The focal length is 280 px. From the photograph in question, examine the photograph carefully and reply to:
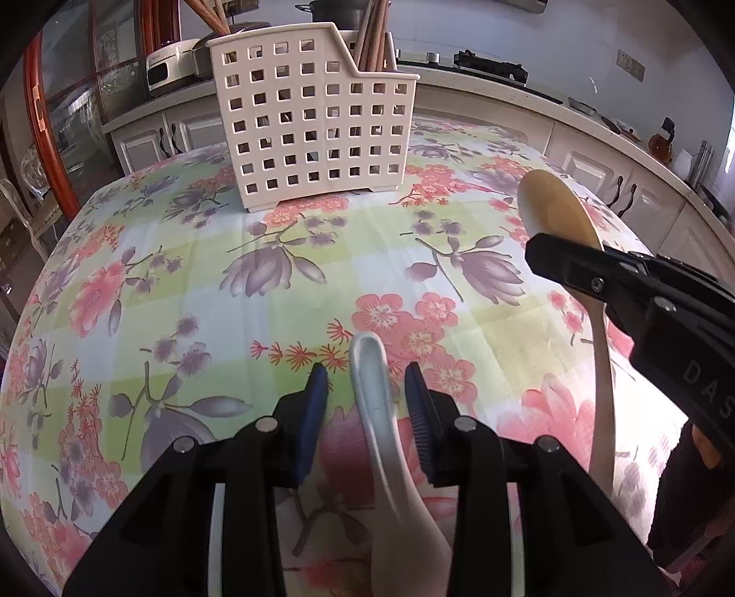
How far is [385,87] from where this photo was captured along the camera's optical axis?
0.16 metres

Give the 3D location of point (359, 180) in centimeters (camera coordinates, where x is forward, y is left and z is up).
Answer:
(22.2, 0.6, 10.2)

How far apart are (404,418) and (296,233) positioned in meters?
0.15

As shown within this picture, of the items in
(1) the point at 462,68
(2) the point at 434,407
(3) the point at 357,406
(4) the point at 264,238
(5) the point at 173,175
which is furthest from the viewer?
(1) the point at 462,68

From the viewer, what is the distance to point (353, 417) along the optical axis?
0.12 meters

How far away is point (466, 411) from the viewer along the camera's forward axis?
0.12 meters

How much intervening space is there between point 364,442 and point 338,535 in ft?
0.15

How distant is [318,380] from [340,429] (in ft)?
0.10

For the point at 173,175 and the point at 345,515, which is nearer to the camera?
the point at 345,515

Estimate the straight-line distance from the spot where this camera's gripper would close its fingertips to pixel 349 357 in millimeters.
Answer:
12

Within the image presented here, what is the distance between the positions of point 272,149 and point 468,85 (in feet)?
1.74

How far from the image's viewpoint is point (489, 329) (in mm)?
152

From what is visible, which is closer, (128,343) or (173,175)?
(128,343)

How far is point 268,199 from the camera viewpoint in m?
0.21

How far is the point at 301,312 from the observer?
15.5 centimetres

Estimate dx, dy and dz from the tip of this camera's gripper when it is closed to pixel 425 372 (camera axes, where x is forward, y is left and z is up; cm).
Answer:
(0.4, -2.9, 0.0)

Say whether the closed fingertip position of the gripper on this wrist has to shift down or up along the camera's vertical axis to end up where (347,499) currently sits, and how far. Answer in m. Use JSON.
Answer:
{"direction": "down", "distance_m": 0.047}

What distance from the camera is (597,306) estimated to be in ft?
0.28

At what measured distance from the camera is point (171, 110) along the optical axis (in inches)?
22.52

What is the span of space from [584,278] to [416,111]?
64.3 cm

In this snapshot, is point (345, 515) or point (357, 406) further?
point (357, 406)

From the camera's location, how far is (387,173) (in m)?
0.22

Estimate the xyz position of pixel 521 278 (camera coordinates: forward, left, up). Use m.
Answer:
(0.180, -0.110, 0.017)

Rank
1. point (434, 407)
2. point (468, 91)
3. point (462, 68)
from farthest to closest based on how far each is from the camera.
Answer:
1. point (462, 68)
2. point (468, 91)
3. point (434, 407)

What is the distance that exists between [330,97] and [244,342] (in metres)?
0.17

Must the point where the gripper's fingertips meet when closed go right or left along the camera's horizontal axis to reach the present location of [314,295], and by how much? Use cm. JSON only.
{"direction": "left", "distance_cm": 3.0}

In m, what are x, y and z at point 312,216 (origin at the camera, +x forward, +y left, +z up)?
(0.213, 0.042, 0.068)
